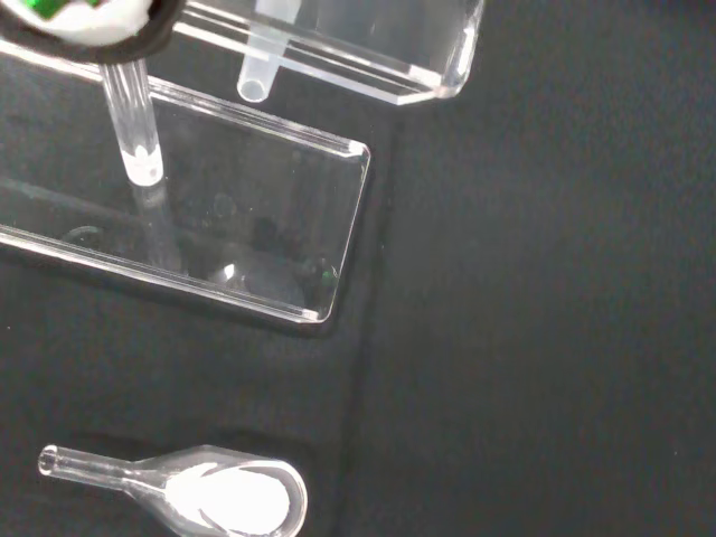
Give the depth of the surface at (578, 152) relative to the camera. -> approx. 37.4 cm
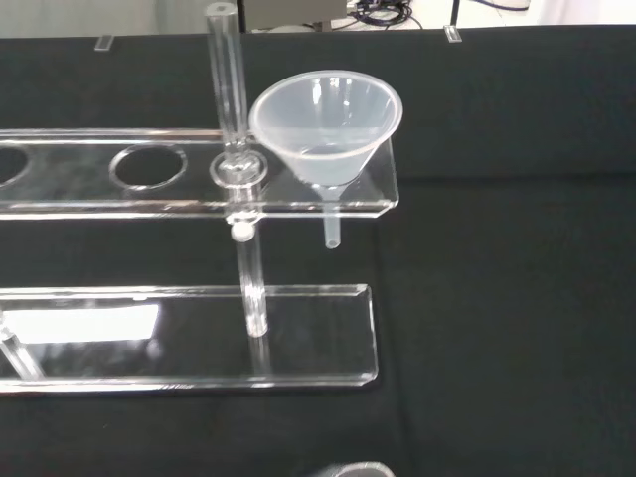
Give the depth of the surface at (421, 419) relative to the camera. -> approx. 46.1 cm
